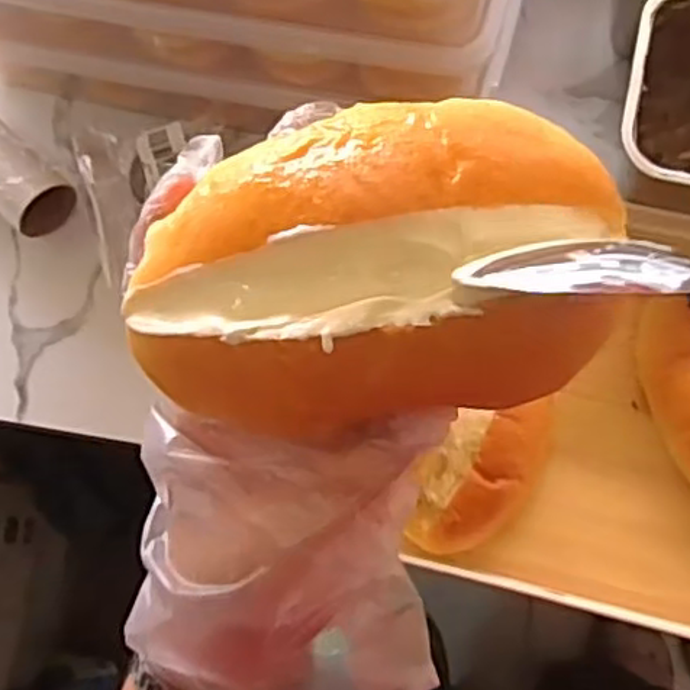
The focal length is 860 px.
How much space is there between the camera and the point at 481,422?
0.471m

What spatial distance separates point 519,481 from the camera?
18.41 inches

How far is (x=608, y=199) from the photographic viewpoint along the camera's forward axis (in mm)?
213

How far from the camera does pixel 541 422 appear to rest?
0.474m

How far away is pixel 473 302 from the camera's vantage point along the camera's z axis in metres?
0.200

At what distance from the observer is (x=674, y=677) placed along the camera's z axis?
46.61 inches

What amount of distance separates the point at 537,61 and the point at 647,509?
29.6 cm

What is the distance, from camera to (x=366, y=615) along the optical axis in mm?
253

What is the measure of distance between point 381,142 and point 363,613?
0.133 metres

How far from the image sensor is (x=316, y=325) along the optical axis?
0.203 m

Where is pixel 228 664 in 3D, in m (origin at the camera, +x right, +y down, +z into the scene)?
(-0.032, 0.089, 0.257)

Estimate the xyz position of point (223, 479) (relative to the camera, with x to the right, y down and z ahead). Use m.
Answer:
(-0.030, 0.034, 0.230)

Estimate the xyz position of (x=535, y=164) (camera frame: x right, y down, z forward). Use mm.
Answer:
(48, -45, 207)

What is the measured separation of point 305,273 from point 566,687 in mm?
1112

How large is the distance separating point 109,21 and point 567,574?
0.389 metres

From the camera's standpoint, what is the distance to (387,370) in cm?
20.5

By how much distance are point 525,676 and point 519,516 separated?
0.808 m
